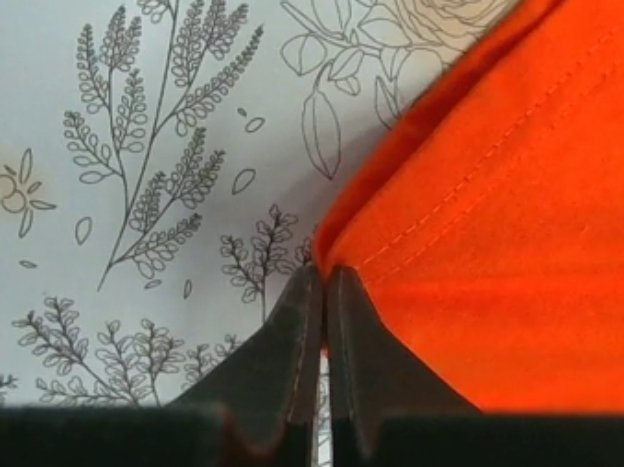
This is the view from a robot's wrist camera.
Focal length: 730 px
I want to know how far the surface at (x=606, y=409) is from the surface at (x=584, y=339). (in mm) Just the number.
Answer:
25
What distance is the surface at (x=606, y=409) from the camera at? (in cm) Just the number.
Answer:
19.7
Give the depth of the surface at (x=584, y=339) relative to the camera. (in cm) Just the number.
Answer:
18.7
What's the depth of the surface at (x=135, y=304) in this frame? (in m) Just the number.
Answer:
0.171
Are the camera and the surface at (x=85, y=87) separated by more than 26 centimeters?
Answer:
no
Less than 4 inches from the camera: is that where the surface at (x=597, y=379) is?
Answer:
no
